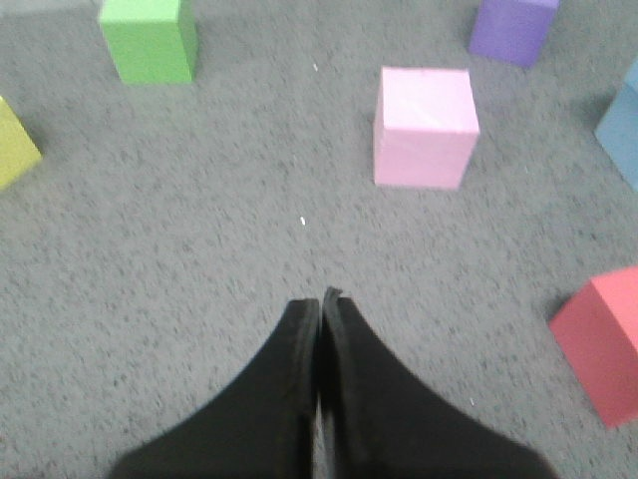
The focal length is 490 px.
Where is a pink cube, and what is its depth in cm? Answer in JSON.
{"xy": [426, 122], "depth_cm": 32.4}
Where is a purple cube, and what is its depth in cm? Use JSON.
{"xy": [510, 27], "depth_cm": 42.7}
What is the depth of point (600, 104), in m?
0.422
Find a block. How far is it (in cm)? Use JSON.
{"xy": [594, 328], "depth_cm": 26.6}
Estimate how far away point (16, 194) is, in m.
0.362
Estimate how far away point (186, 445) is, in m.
0.060
